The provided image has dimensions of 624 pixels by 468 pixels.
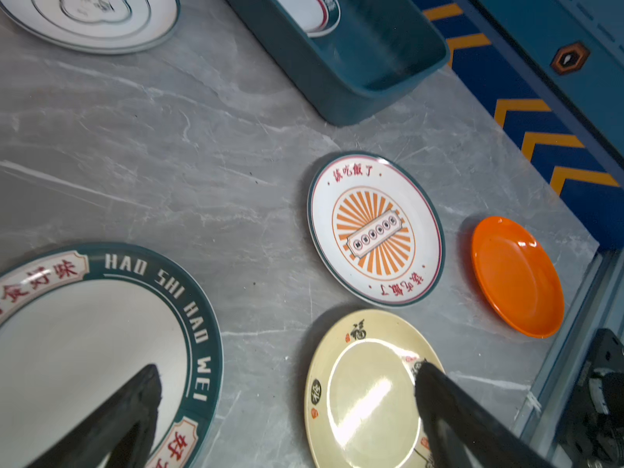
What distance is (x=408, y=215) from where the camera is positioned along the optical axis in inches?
13.88

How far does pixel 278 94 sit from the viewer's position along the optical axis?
34.7cm

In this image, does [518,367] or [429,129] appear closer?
[518,367]

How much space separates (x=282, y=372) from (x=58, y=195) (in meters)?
0.243

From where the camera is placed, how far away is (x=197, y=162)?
268mm

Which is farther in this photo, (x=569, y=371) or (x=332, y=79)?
(x=569, y=371)

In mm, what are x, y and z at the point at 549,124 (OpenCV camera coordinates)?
(446, -195, 533)

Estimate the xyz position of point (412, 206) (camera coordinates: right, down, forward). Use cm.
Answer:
(13.0, -3.3, 35.5)

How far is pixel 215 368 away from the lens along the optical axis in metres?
0.198

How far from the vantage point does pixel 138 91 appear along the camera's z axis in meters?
0.270

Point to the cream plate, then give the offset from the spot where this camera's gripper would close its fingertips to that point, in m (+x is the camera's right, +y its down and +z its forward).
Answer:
[366, 389], offset (0.058, 0.089, 0.160)

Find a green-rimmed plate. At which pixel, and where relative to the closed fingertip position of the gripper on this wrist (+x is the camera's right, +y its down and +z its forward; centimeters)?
(66, 344), offset (-17.0, 2.7, 8.1)

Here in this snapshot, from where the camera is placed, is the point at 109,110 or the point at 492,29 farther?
the point at 492,29

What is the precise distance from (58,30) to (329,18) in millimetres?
358

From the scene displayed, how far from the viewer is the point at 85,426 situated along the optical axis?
0.059 meters

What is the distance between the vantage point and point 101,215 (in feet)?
0.712

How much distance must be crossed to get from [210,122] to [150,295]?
0.622 feet

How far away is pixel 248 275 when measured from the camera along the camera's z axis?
25.0cm

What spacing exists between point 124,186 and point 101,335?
12.4 centimetres
